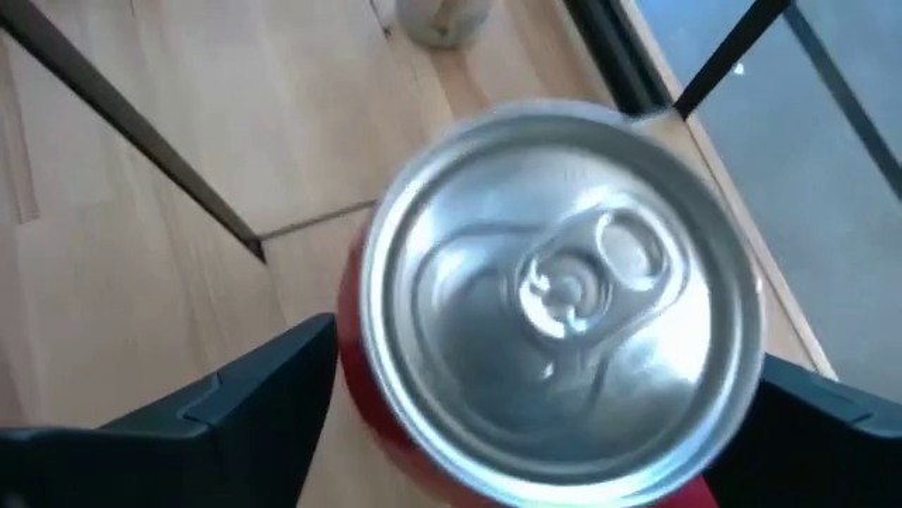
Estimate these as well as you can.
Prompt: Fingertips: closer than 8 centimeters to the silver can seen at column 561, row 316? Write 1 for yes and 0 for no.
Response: 1

